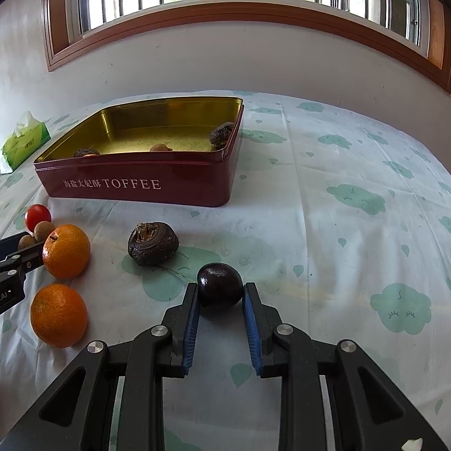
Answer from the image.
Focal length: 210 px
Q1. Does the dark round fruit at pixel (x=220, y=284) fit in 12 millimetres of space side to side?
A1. No.

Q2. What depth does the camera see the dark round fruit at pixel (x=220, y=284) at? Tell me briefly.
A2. Roughly 111 millimetres from the viewpoint.

